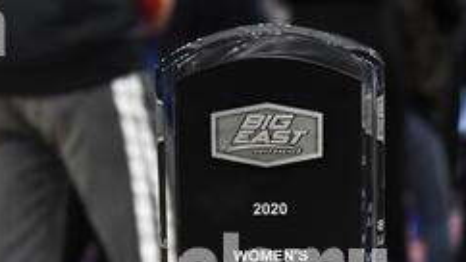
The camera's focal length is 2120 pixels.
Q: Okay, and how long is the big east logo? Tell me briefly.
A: Measured end to end, the big east logo is approximately 6.1 cm.
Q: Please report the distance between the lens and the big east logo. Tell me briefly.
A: In this image, the depth of the big east logo is roughly 117.5 cm.
